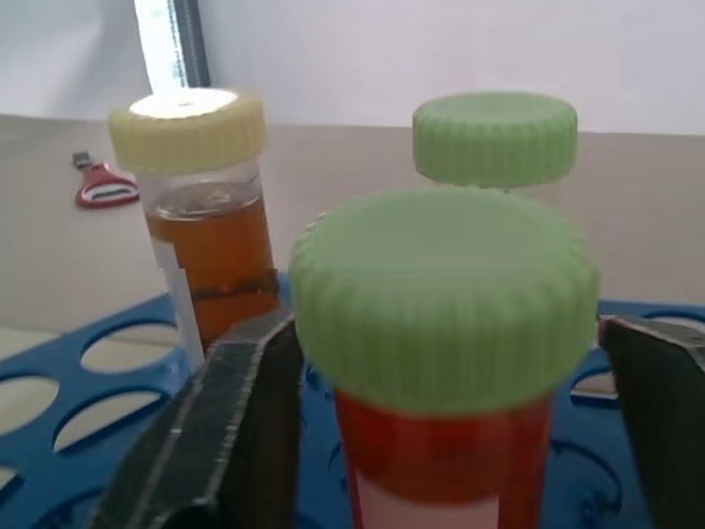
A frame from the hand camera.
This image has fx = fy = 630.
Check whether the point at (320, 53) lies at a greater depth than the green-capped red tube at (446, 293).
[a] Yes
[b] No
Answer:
a
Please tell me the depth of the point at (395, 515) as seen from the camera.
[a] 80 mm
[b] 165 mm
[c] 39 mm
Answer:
a
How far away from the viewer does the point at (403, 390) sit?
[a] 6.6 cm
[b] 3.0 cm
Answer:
a
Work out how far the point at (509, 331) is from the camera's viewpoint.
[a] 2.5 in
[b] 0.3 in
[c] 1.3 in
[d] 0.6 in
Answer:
a
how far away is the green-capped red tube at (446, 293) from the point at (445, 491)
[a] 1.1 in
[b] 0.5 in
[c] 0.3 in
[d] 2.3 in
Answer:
a
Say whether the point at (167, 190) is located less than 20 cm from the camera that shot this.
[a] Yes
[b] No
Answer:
a
